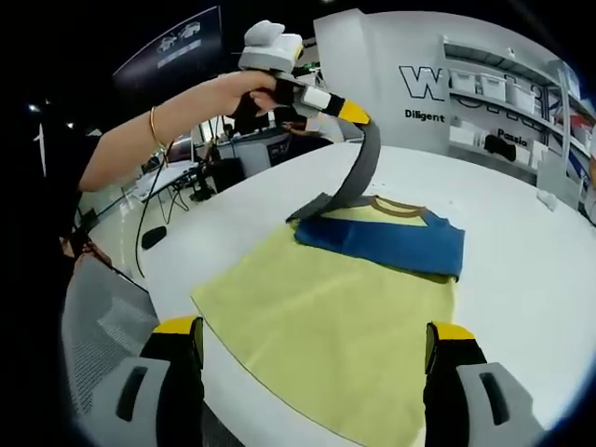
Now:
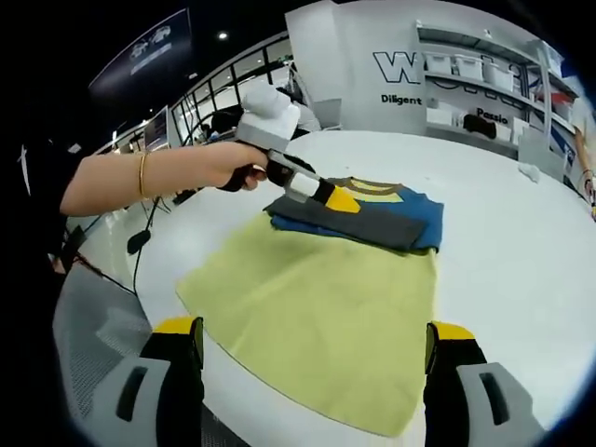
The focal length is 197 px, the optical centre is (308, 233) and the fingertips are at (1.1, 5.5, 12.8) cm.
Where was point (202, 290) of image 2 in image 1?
[219, 298]
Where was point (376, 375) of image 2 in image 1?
[388, 397]
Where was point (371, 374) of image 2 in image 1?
[383, 396]
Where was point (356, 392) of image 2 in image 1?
[367, 411]
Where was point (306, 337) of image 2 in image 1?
[323, 357]
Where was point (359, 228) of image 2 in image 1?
[382, 250]
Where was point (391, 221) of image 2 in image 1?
[414, 245]
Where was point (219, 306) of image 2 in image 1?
[237, 318]
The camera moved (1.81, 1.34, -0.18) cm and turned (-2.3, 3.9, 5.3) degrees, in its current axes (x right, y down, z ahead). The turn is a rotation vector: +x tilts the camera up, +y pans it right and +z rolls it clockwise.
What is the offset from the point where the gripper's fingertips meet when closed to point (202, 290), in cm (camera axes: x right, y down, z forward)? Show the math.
Same point in image 1: (219, 298)
Lens distortion: noticeable, but triangulation still works here
Without the rotation = (219, 298) rotated by (2.3, -3.9, -5.3) degrees = (210, 300)
Disparity in y = 300 - 290 = 10 px
Pixels from centre = 300 - 233 = 67 px
Depth = (focal length * move down - pixels from centre * move ahead) / disparity = (197 * 1.34 - 67 * (-0.18)) / 10 = (263.98 - (-12.06)) / 10 = 276.04 / 10 = 27.6 cm
Right of the camera ~ -17.2 cm
Down from the camera ~ 9.2 cm
Offset = (right, down, depth) - fingertips = (-17.2, 9.2, 27.6) - (1.1, 5.5, 12.8) = (-18.3, 3.7, 14.8) cm
Between the fingers? no
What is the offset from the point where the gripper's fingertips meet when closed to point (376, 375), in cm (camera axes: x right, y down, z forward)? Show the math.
Same point in image 1: (388, 397)
Lens distortion: too large to triangulate
Estimated depth ~ 14.4 cm
Right of the camera ~ 6.5 cm
Down from the camera ~ 13.7 cm
Offset = (right, down, depth) - fingertips = (6.5, 13.7, 14.4) - (1.1, 5.5, 12.8) = (5.4, 8.2, 1.6) cm
Between the fingers? no
